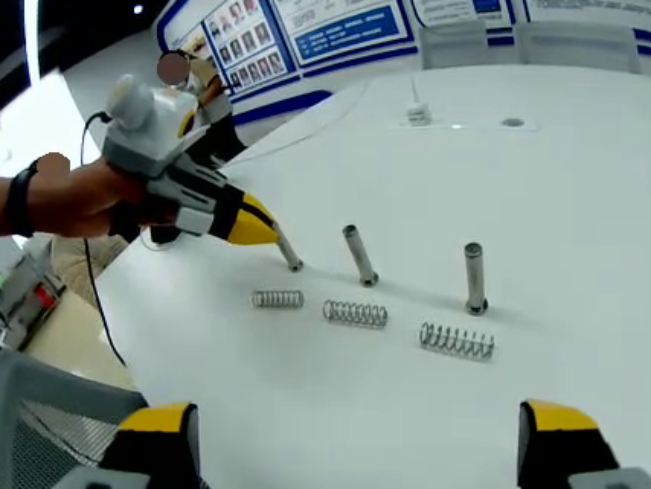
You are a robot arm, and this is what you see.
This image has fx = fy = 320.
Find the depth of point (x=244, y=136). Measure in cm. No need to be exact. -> About 395cm from the camera.
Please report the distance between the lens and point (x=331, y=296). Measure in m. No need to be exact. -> Its depth is about 0.28m.
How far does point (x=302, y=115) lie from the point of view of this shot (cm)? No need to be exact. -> It's 97cm away.
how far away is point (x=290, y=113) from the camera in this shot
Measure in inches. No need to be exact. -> 126in.
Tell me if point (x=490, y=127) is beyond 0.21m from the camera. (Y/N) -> Y
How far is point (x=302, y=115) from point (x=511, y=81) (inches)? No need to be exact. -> Roughly 25in.
